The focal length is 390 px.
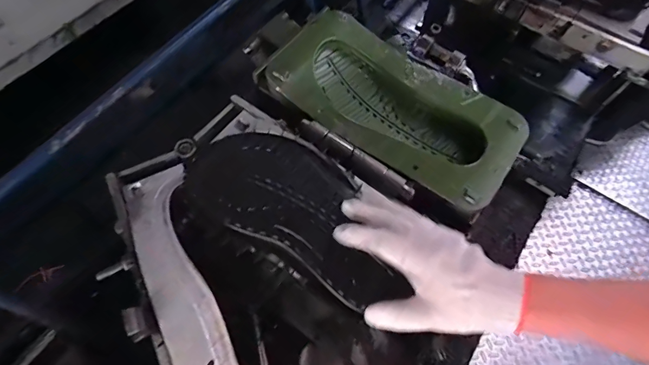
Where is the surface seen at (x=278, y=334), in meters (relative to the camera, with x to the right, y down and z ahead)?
(-0.062, 0.204, 0.519)

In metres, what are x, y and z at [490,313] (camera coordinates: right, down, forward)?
(0.133, 0.105, 0.310)

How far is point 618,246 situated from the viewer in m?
1.261

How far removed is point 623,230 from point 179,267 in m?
1.457

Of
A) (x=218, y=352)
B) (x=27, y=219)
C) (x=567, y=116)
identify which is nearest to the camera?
(x=218, y=352)

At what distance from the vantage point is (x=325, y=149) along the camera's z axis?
17.99 inches

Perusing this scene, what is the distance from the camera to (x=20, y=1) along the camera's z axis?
2.528 feet

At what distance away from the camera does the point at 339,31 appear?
1.781 ft

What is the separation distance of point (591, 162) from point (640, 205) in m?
0.205

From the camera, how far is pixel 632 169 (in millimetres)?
1406

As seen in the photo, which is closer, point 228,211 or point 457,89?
point 228,211

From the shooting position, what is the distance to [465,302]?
31.5cm

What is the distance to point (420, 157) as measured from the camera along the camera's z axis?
46.8cm

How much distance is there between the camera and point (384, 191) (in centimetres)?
44.7

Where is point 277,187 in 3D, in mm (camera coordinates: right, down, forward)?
(-49, 5, 408)

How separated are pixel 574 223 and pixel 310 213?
1.228 meters

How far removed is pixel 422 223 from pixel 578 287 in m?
0.134

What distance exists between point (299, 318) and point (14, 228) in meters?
0.683

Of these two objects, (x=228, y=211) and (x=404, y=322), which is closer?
(x=404, y=322)

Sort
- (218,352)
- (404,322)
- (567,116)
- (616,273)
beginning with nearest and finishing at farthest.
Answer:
(404,322) < (218,352) < (567,116) < (616,273)

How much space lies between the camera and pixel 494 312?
1.016 ft

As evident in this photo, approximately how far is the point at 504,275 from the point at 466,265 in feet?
0.116

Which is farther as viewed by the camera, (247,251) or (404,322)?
(247,251)
